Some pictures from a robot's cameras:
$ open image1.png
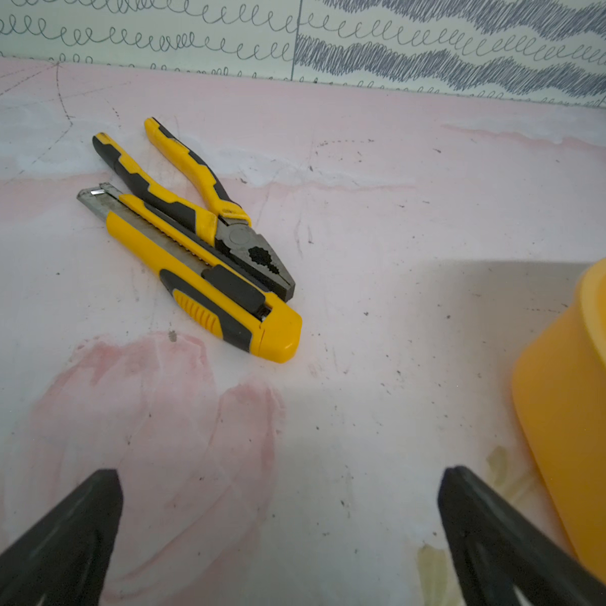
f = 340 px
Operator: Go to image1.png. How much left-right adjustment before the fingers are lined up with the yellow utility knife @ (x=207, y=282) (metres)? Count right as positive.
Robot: -0.038
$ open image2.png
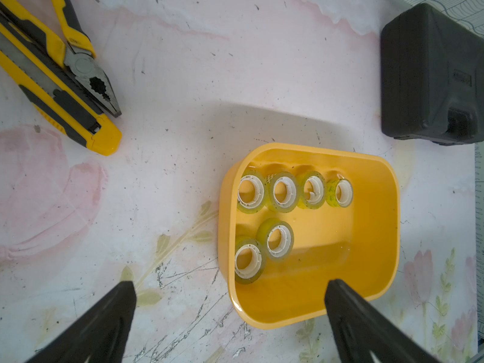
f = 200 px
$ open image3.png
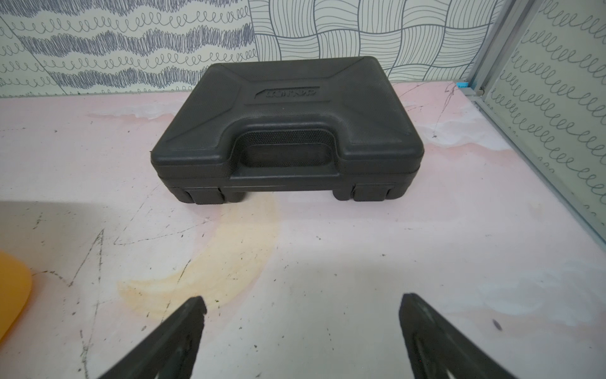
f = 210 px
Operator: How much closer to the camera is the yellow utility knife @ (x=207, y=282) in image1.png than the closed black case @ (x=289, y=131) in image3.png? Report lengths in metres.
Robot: 0.037
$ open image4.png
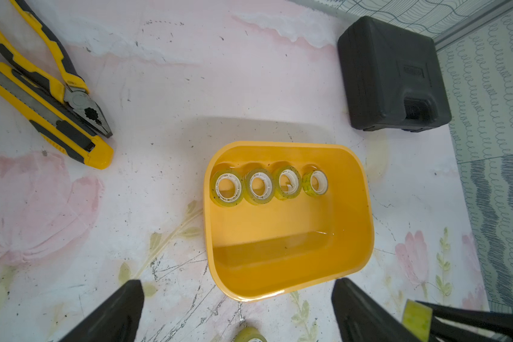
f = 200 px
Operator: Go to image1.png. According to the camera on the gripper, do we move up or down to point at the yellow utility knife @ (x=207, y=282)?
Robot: up
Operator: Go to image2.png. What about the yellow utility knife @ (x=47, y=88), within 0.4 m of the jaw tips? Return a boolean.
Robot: True
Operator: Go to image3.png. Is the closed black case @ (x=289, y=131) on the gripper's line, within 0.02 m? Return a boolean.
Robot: False
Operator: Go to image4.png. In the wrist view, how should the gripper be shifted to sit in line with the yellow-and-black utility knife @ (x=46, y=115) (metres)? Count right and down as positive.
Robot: (-0.200, -0.045)
